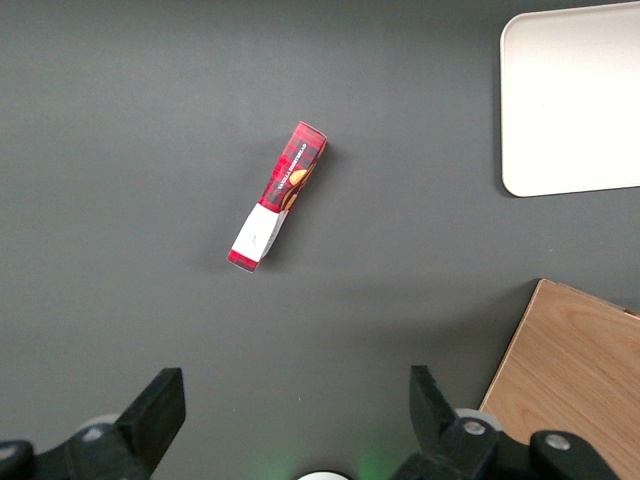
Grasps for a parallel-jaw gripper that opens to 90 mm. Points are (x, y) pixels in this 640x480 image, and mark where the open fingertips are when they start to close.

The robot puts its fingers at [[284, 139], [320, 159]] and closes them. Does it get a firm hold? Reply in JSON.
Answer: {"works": false, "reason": "off_balance"}

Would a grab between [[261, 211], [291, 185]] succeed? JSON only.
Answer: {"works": false, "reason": "too_narrow"}

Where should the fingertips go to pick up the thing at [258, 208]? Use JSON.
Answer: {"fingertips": [[258, 188], [294, 208]]}

